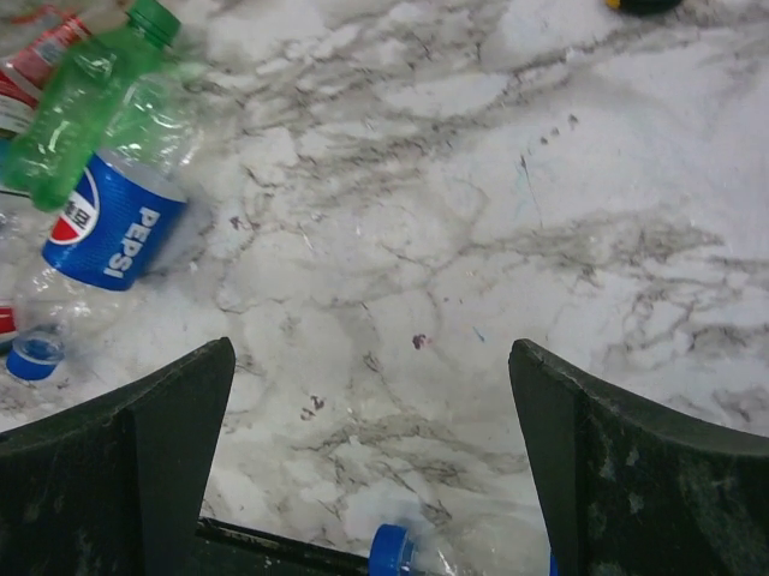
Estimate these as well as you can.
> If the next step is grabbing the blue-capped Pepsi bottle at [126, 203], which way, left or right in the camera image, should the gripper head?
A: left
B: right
A
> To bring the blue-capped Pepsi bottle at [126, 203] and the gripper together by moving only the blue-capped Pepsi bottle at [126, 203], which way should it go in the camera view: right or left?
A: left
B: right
B
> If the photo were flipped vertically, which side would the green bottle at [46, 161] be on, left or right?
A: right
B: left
B
